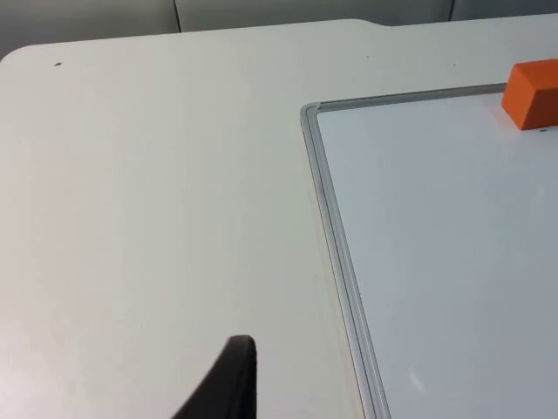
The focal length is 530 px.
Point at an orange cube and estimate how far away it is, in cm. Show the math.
Location: (532, 92)
Edge pixels: (530, 61), (530, 128)
Apparent size = 128 − 61 = 67 px
Physical size ≈ 6.9 cm
Depth = focal length × physical size / apparent size = 530 × 6.9 / 67 = 54.6 cm
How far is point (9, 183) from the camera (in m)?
0.551
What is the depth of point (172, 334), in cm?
42.6
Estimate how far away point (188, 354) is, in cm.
41.4
